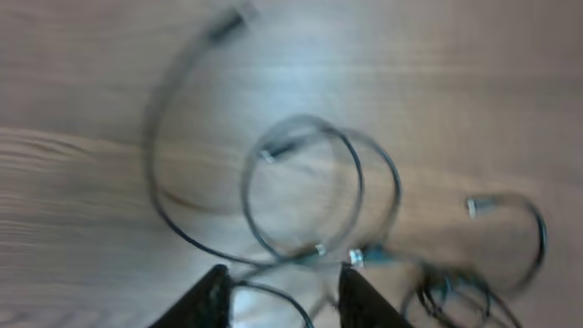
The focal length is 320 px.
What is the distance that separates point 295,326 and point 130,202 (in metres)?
0.21

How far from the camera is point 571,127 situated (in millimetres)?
350

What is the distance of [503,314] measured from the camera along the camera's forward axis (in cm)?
38.3

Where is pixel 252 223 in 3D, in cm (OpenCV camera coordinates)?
(-3.7, 5.6, 30.2)

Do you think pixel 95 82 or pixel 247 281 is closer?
pixel 95 82

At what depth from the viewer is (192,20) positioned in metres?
0.26

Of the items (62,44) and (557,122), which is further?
(557,122)

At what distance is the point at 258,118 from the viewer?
0.28m

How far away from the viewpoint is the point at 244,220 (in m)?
0.30

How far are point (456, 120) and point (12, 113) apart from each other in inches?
15.39

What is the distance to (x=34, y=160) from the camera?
257 millimetres

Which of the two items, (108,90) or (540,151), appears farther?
(540,151)

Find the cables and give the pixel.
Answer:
(356,256)

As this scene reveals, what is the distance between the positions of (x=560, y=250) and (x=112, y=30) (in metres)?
0.52

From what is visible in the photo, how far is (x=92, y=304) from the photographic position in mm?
287

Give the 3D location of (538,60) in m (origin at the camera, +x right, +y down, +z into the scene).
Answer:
(0.251, -0.105, 0.328)

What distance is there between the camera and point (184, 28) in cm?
26.0

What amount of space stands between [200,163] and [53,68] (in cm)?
13.3
